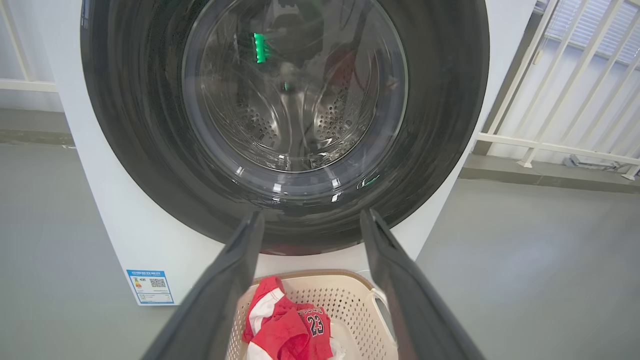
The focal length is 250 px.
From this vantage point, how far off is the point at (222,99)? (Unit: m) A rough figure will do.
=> 0.32 m
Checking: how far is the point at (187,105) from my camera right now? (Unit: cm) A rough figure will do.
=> 30 cm
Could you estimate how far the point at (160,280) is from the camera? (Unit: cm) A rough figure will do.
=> 44 cm
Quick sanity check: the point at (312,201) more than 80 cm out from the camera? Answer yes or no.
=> No
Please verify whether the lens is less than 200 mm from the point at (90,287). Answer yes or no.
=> No
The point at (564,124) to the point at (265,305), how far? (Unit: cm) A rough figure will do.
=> 151 cm
